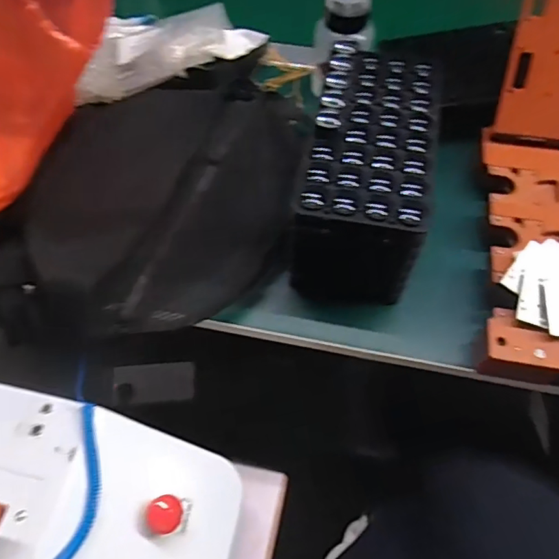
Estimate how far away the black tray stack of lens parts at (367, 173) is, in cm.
44.2
